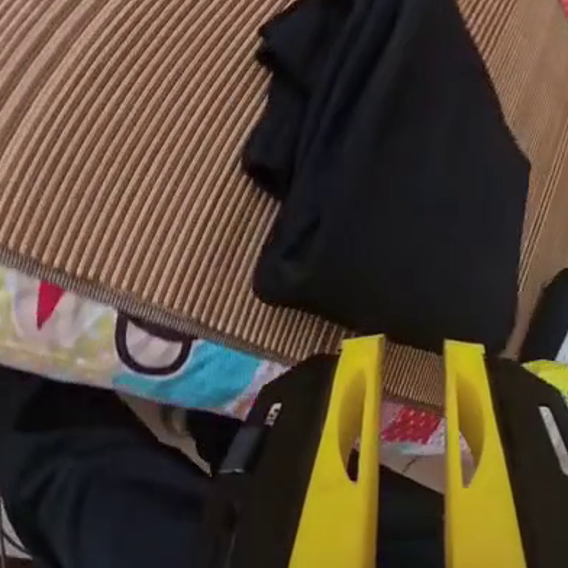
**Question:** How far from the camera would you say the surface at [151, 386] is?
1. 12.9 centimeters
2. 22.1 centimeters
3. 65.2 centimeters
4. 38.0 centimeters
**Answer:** 4.

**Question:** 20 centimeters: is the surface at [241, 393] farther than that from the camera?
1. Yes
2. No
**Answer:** 1.

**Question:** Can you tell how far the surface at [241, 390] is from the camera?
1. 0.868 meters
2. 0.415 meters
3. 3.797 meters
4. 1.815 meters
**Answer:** 2.

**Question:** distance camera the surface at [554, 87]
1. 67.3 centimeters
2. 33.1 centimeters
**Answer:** 1.

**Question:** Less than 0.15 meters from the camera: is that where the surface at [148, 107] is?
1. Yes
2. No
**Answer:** 2.

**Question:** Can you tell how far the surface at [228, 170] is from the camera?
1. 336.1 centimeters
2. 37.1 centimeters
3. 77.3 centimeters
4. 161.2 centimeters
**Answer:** 2.

